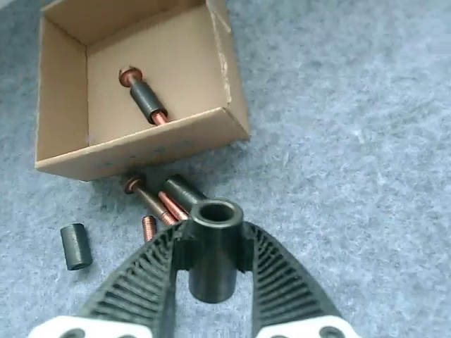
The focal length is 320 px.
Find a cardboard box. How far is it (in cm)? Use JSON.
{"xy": [94, 133], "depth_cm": 28.5}
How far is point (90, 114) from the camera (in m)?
0.293
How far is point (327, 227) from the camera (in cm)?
20.0
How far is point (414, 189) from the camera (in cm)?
18.8
